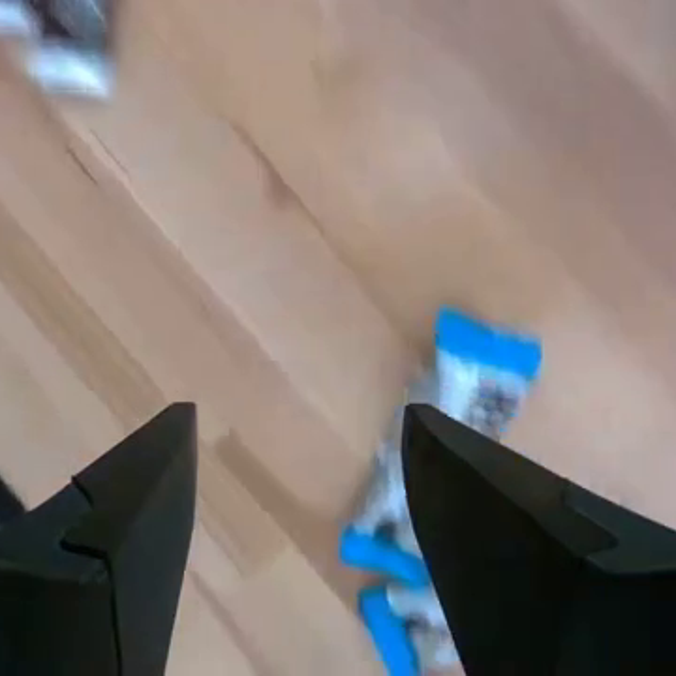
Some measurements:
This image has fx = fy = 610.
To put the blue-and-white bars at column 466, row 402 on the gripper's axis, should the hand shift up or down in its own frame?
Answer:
down
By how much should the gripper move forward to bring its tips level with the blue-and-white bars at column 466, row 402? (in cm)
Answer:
6.8 centimeters
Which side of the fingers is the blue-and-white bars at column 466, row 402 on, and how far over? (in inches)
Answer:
2.1 inches to the right
